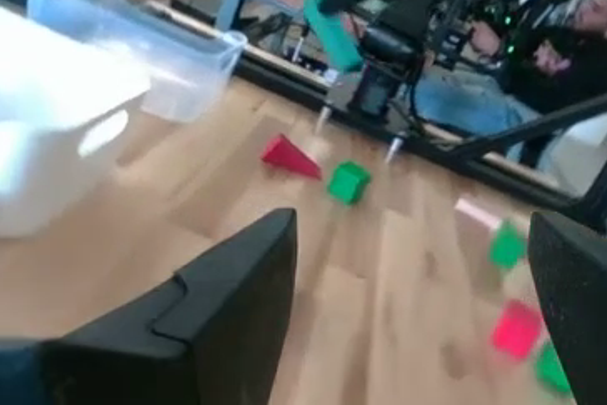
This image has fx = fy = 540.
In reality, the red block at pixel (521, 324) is 32 millimetres wide.
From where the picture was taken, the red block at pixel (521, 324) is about 429 millimetres away.
